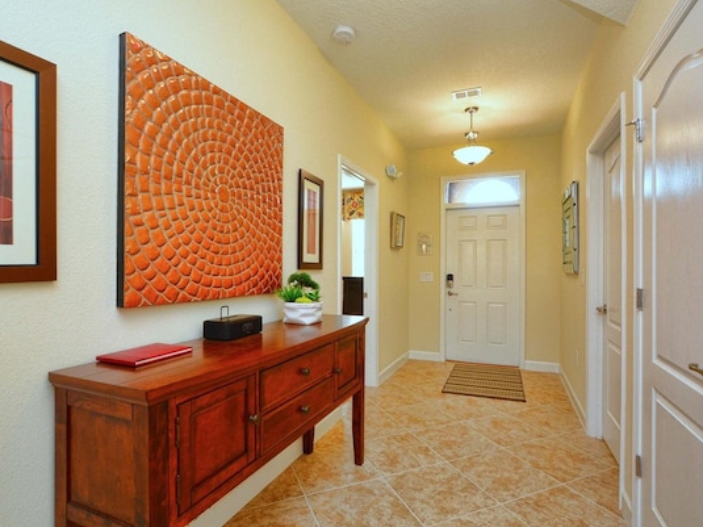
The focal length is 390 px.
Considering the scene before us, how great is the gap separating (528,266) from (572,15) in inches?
113

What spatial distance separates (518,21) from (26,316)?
2.89 m

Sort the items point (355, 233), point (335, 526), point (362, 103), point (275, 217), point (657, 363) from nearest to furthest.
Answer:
point (657, 363)
point (335, 526)
point (275, 217)
point (362, 103)
point (355, 233)

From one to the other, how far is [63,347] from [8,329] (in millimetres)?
163

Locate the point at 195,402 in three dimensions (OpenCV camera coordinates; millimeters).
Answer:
(-458, 408, 1150)

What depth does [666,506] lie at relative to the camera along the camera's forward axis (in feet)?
4.63

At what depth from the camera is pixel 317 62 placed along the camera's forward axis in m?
2.77

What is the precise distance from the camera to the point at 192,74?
5.31ft

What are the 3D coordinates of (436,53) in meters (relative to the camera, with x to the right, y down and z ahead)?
(0.61, -1.51, 2.80)

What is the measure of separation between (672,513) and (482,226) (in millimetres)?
3818

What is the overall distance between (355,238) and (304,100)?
4.23 m

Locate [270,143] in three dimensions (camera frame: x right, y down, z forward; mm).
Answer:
(-446, -655, 2149)

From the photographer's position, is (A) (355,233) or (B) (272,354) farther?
(A) (355,233)

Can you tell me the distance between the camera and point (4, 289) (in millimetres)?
1064

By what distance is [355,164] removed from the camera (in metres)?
3.42

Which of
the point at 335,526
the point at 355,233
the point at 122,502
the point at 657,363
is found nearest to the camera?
the point at 122,502

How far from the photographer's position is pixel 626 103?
1.93 metres

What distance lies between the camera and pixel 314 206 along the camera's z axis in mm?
2671

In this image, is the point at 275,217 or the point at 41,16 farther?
the point at 275,217

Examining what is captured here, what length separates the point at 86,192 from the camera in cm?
127

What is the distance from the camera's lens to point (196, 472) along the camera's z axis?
117 centimetres

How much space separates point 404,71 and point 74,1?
236 cm

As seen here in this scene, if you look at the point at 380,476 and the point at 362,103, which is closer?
the point at 380,476
